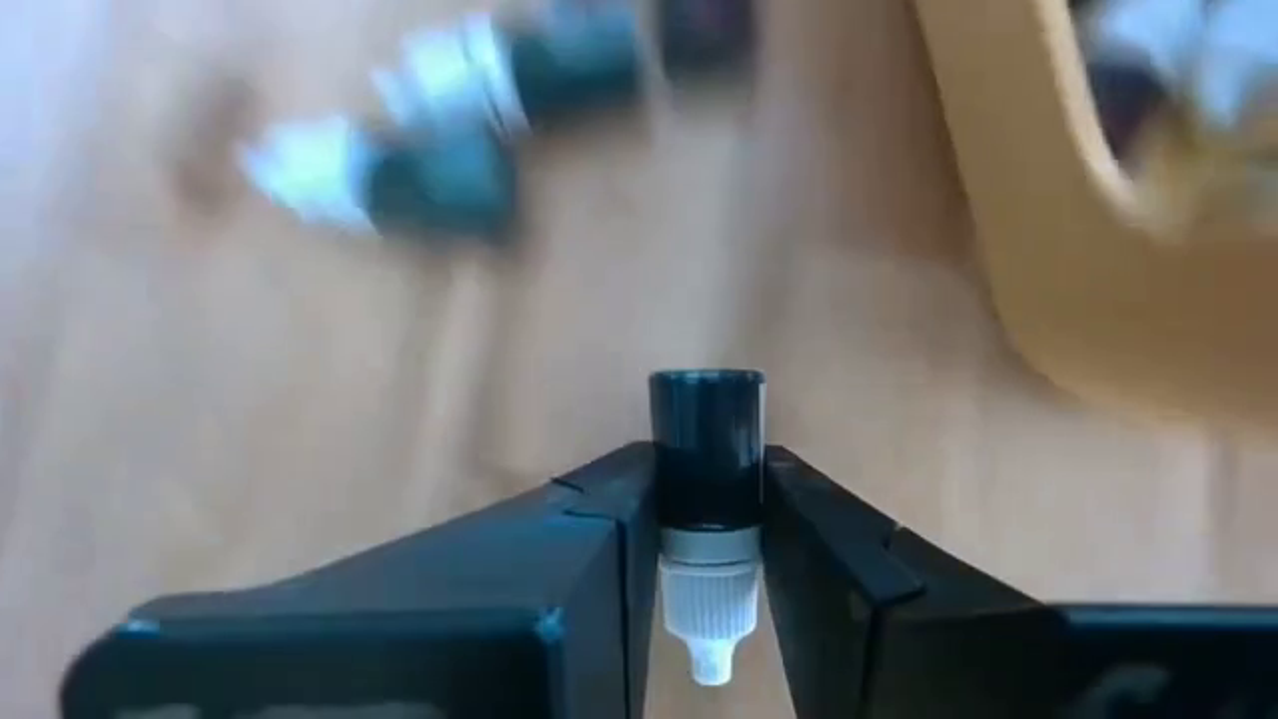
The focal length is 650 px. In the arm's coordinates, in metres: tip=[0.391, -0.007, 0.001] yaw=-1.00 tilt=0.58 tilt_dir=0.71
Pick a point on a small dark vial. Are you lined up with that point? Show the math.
Small dark vial: at (707, 450)
Spot straight below the gripper: (712, 470)
Gap right in the image ~ -0.001 m
Gap up in the image ~ 0.003 m
Image right, in the arm's axes = (cos(yaw), sin(yaw)) = (cos(-1.00), sin(-1.00)) = (0.540, -0.841)
Image up, in the arm's axes = (-sin(yaw), cos(yaw)) = (0.841, 0.540)
Move = gap right * image right + gap up * image up = -0.001 * (0.540, -0.841) + 0.003 * (0.841, 0.540) = (0.002, 0.002) m
New position = tip + move = (0.391, -0.007) + (0.002, 0.002) = (0.393, -0.005) m
Distance to move = sqrt(0.002**2 + 0.002**2) = 0.003 m
Lined up (within 0.02 m)? 0.003 < 0.02, so yes
